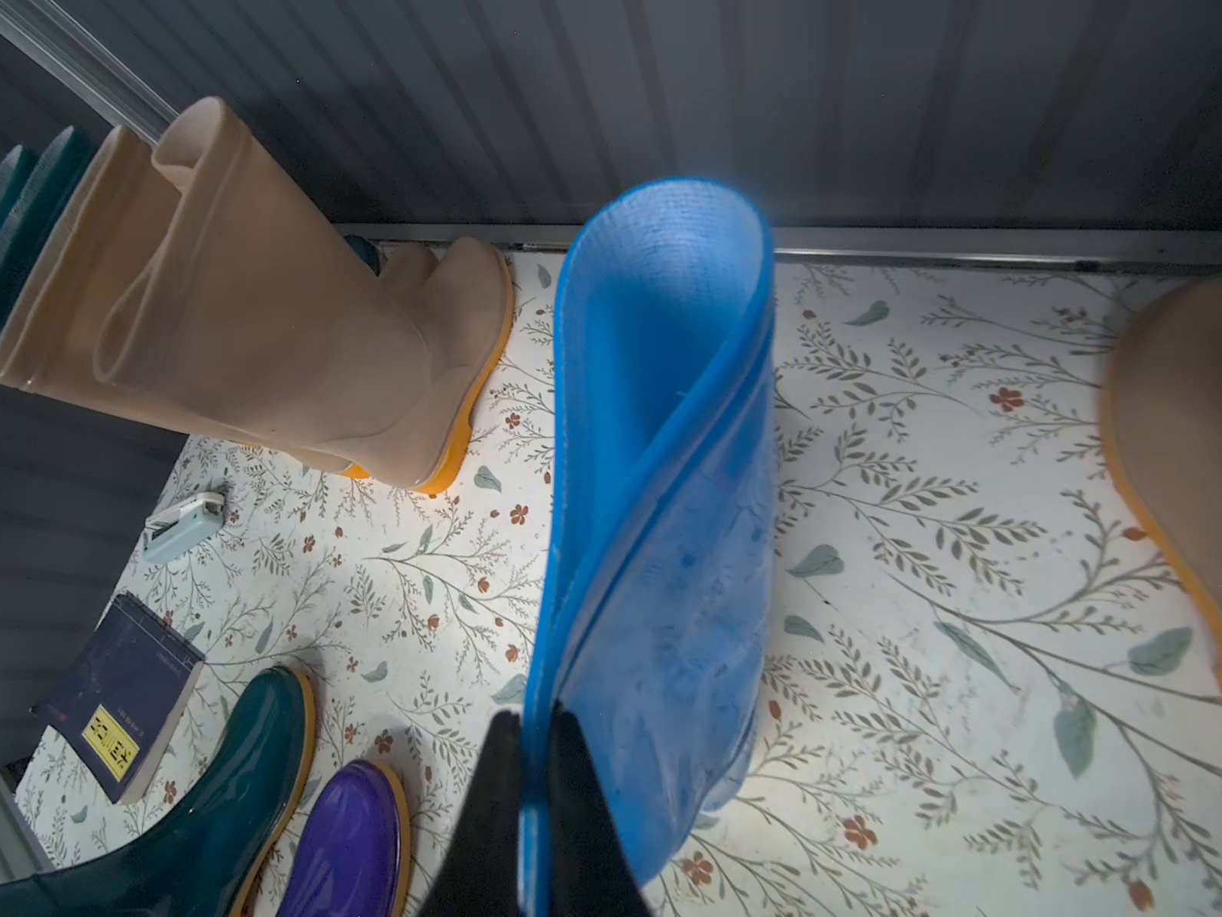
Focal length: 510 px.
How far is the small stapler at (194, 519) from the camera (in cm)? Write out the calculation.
Actual size: about 10.4 cm
Edge pixels: (143, 548), (224, 503)
Size in the image = sqrt((224 - 143)^2 + (548 - 503)^2) = 93 px
Depth = focal length * actual size / size in the image = 510 * 10.4 / 93 = 57.0 cm
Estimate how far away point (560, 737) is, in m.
0.084
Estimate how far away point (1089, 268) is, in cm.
31.6
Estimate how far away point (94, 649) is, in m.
0.582
